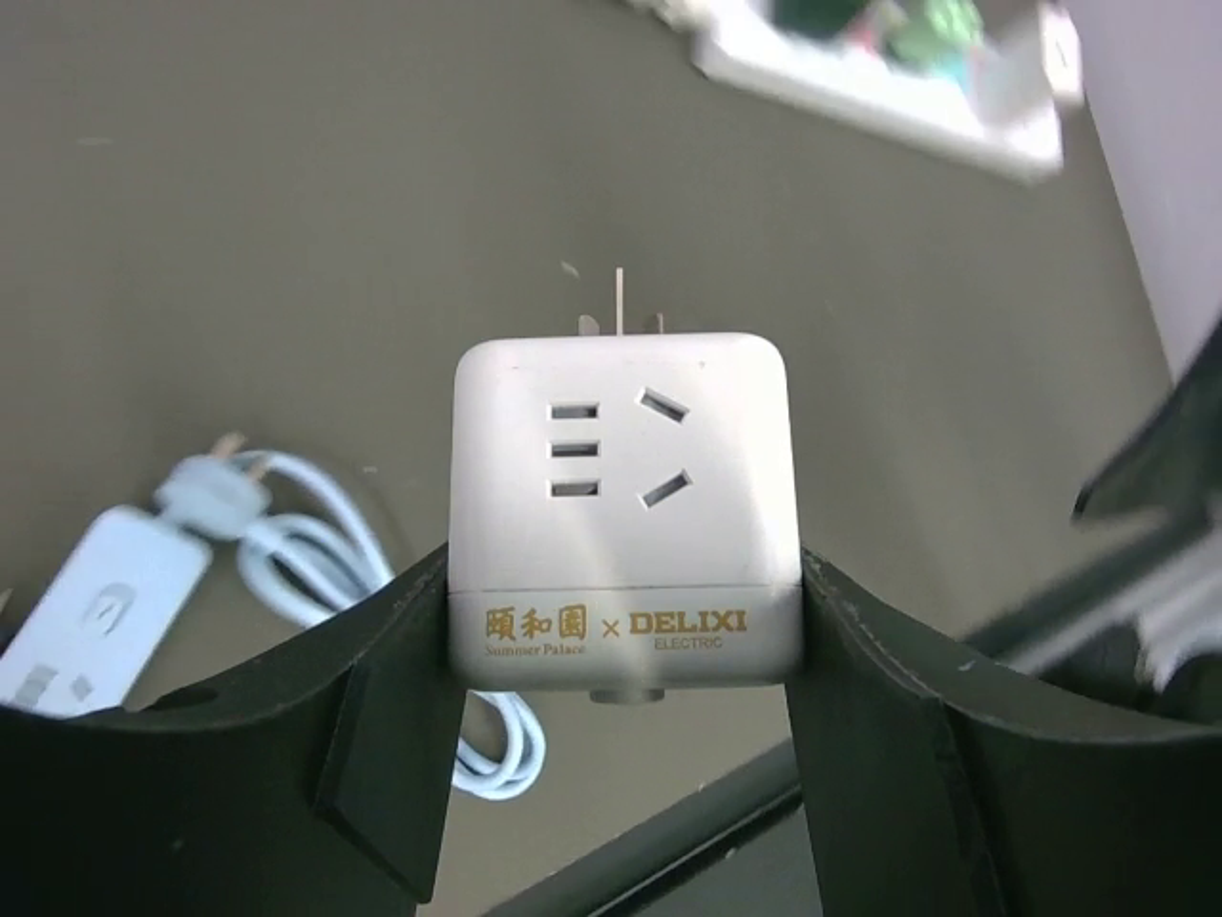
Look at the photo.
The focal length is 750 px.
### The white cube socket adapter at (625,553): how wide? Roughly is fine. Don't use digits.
fifty-five millimetres

